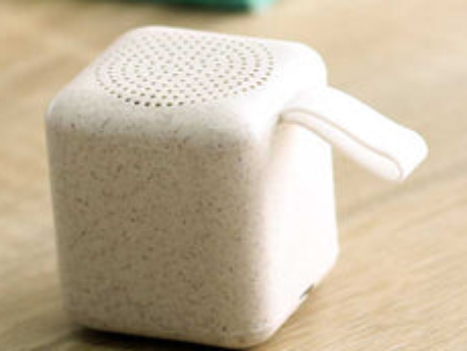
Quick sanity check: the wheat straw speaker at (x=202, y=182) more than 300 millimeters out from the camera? yes
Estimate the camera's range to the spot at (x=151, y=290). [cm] 56.4 centimeters
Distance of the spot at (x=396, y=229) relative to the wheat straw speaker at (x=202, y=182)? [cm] 7.6 centimeters
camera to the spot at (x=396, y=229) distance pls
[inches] 24.1 inches
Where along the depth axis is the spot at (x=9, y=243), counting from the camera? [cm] 61.3 centimeters
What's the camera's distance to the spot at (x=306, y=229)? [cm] 57.5 centimeters
